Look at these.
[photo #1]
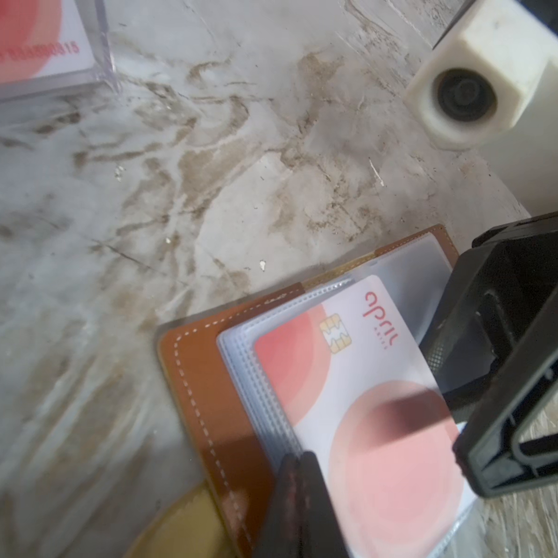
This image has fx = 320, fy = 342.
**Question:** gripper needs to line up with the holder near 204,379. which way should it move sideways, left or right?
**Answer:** left

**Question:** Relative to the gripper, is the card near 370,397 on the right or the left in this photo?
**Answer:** right

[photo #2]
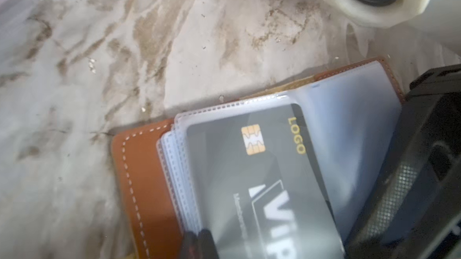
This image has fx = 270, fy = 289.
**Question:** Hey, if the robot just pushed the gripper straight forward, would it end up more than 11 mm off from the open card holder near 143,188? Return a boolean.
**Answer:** true

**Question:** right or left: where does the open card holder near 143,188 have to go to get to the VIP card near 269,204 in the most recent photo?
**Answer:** right

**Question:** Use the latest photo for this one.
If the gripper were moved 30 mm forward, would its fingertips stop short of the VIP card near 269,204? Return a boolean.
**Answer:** false

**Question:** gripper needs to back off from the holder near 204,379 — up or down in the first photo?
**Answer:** down

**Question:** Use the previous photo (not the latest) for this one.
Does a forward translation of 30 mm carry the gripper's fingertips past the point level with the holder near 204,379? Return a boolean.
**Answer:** true

